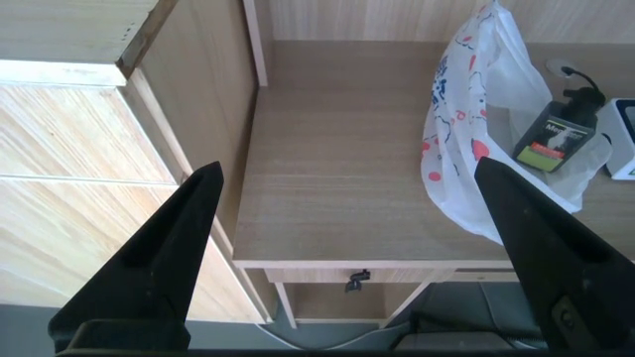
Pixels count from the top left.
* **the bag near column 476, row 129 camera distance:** 15.4 inches.
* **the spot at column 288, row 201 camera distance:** 18.2 inches.
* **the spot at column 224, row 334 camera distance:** 40.0 inches.
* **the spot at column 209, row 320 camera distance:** 37.3 inches.
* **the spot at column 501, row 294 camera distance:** 43.4 inches.
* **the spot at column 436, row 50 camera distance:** 25.9 inches.
